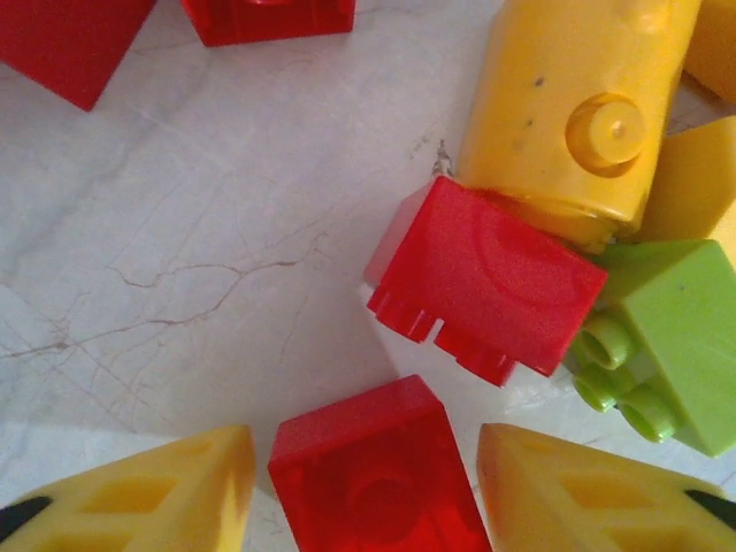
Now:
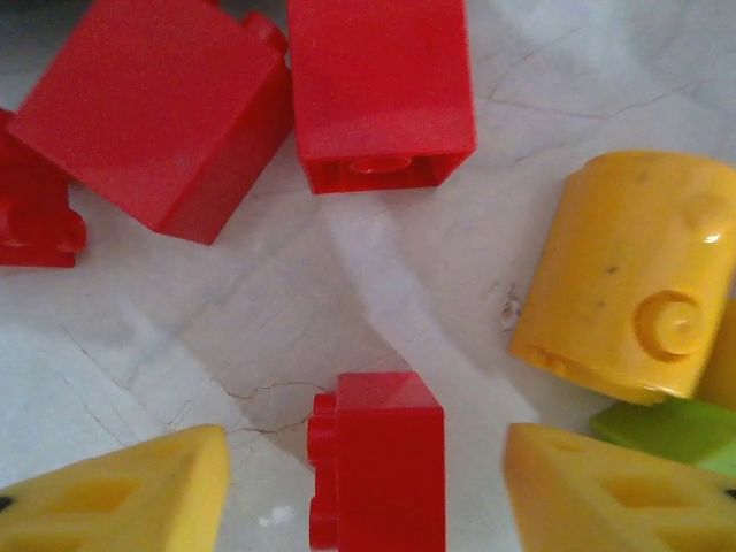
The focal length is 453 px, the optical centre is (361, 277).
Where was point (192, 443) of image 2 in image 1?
on the gripper
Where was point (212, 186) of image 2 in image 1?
[54, 1]
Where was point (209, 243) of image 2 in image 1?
[88, 108]
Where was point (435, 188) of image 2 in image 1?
[346, 34]
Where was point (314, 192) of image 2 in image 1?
[206, 44]
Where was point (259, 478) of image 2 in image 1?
[170, 376]
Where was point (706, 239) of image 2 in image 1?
[643, 30]
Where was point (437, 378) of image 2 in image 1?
[364, 251]
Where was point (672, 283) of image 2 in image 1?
[605, 85]
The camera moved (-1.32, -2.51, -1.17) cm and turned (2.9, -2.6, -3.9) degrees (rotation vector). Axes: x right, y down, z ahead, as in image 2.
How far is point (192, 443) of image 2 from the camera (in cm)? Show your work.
Match in image 1: it moves with the camera, so can't triangulate
Estimated depth ~ 8.0 cm
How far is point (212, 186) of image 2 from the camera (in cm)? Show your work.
Match in image 1: (54, 1)
Lens distortion: small
With the camera's turn undone = (54, 1) rotated by (-2.9, 2.6, 3.9) degrees = (109, 20)
Shift in y = 20 - 186 = -166 px
Pixels from centre = 20 - 277 = -257 px
Depth = (focal length * move down - pixels from centre * move ahead) / shift = (453 * (-2.51) - (-257) * (-1.17)) / (-166) = (-1137.03 - 300.69) / (-166) = -1437.72 / (-166) = 8.7 cm
